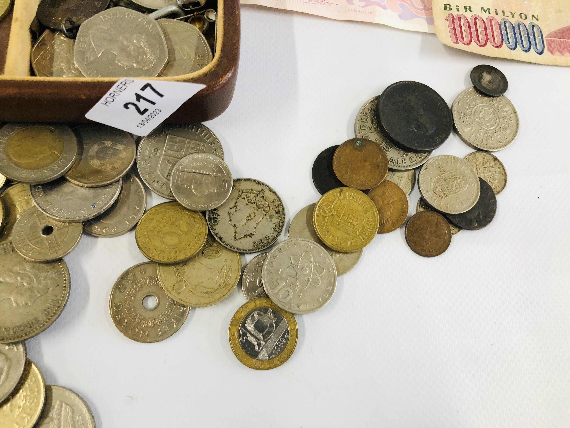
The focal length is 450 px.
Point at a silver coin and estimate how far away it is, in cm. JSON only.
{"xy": [120, 45], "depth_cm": 14.8}
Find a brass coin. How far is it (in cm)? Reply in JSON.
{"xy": [203, 275], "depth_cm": 15.1}
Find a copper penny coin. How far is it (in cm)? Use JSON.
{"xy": [360, 164], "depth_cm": 16.5}
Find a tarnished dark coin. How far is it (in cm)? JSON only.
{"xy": [414, 116], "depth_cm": 17.4}
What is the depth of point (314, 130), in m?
0.177
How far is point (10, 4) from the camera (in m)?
0.155
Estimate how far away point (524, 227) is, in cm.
18.0
